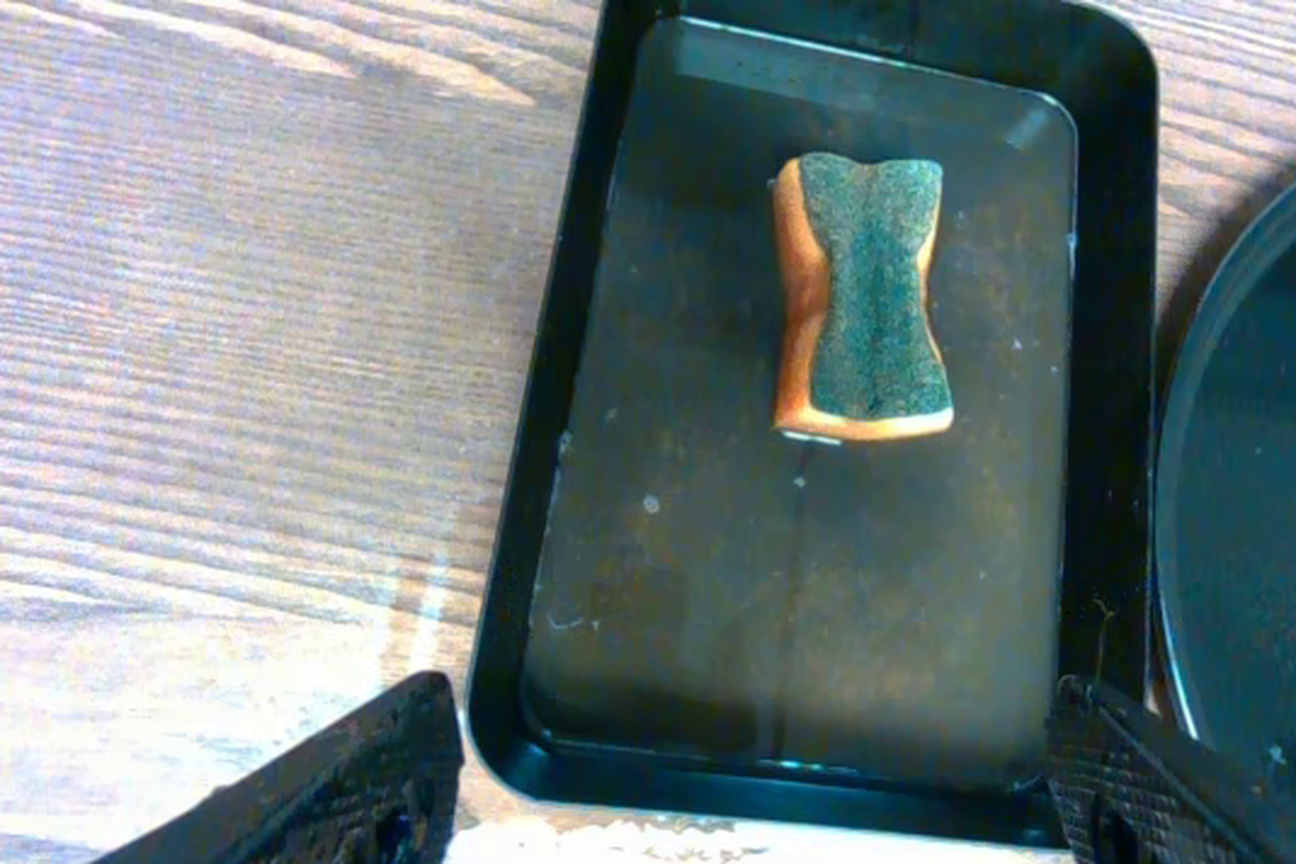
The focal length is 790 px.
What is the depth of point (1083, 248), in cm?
28.8
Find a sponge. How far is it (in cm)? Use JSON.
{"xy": [860, 379], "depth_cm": 24.2}
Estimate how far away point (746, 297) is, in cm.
27.0
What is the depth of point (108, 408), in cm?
23.4
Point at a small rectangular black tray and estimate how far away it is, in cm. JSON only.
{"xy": [1054, 49], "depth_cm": 28.3}
